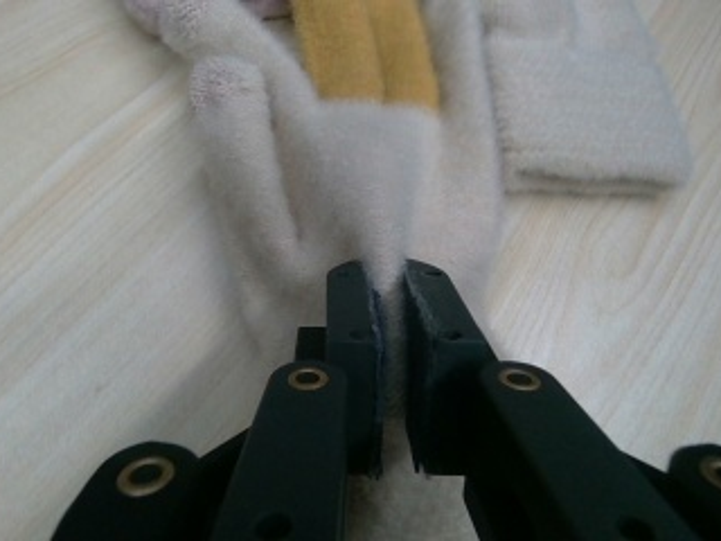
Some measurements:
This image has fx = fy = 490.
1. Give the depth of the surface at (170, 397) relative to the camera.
Around 12.6 cm.
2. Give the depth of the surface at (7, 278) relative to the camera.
Around 12.9 cm.
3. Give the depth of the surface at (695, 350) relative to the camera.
Around 15.7 cm.
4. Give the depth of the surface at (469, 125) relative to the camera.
Around 15.8 cm.
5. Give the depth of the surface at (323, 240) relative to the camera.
Around 12.1 cm.
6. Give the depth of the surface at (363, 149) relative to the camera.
Around 12.7 cm.
